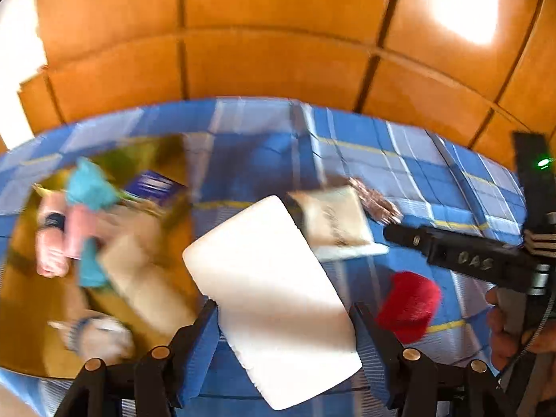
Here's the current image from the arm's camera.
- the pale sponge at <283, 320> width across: 5.7 cm
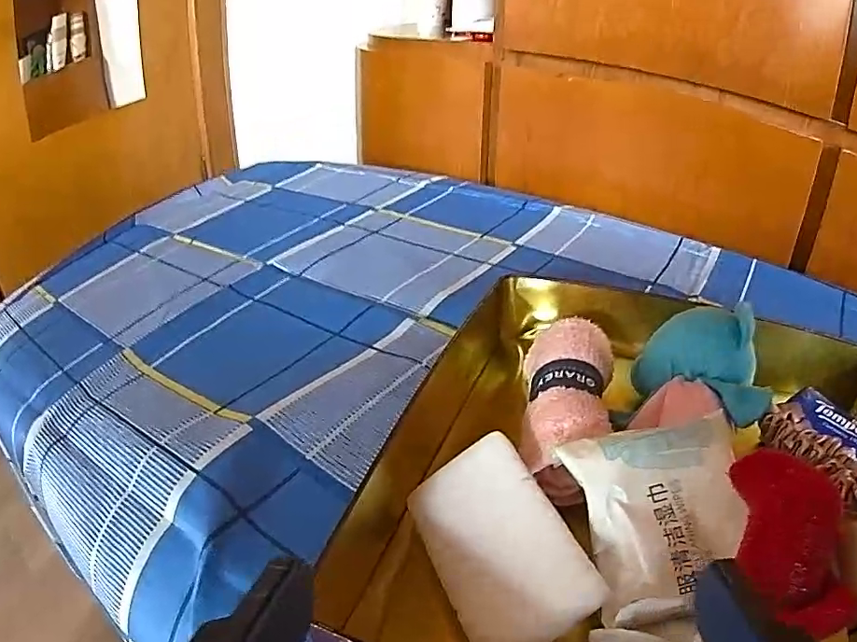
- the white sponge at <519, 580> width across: 5.6 cm
